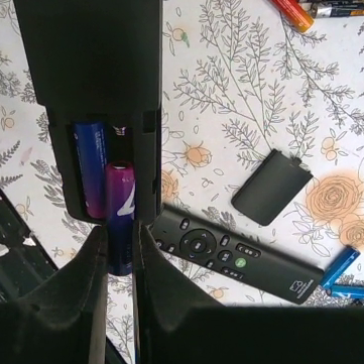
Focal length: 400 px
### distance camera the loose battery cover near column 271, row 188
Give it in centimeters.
31.0 cm

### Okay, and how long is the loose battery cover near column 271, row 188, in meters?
0.060 m

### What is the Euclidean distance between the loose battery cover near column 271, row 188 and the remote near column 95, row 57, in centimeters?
24.0 cm

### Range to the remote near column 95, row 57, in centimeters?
10.7 cm

